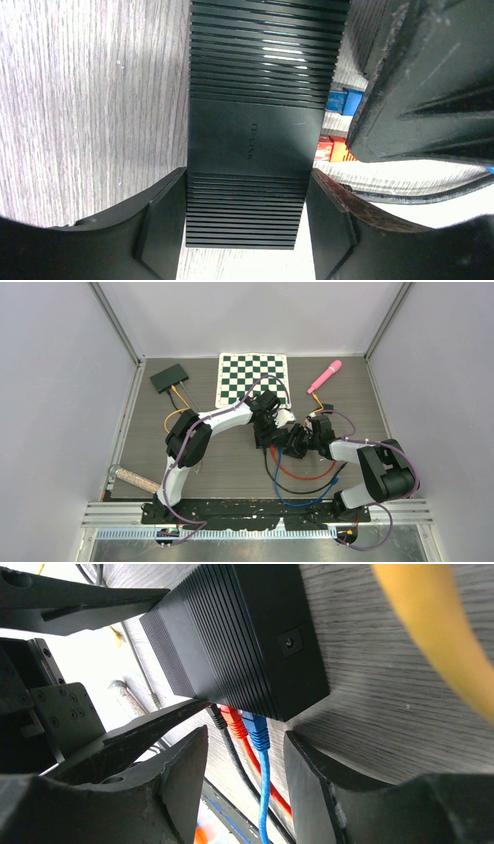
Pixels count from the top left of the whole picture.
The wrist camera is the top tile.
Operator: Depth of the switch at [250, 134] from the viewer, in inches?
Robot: ~4.9 inches
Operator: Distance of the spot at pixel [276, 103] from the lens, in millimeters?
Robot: ~118 millimeters
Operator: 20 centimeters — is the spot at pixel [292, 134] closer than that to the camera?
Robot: yep
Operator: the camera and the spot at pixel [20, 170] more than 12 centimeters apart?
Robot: yep
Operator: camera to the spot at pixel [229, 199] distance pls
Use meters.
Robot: ~0.137 meters
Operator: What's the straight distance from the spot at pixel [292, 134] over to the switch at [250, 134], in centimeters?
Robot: ~2.1 centimeters
